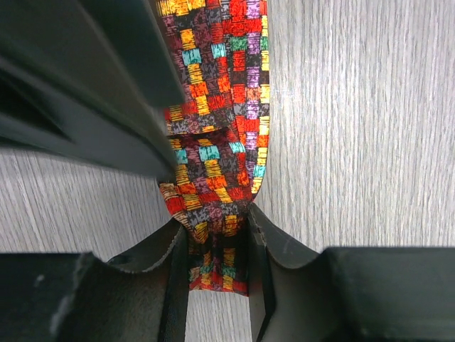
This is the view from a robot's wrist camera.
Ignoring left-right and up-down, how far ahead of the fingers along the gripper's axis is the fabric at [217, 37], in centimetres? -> 4.1 centimetres
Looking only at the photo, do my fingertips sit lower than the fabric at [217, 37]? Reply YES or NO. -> YES
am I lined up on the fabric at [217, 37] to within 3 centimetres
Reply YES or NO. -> NO
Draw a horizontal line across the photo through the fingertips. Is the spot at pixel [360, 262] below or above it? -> below
